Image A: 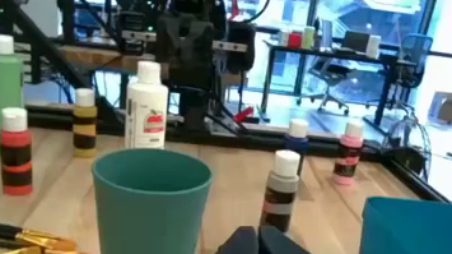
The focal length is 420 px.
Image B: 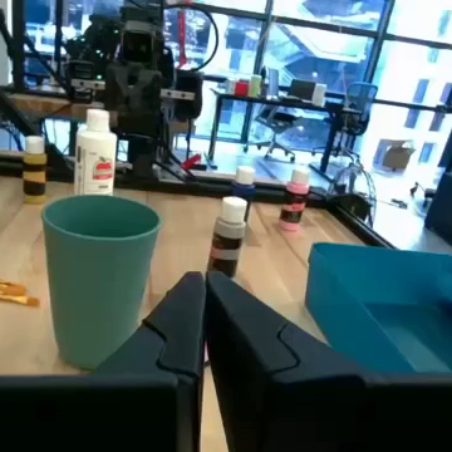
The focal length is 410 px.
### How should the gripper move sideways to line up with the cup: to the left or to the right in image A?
left

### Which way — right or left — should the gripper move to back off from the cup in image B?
right

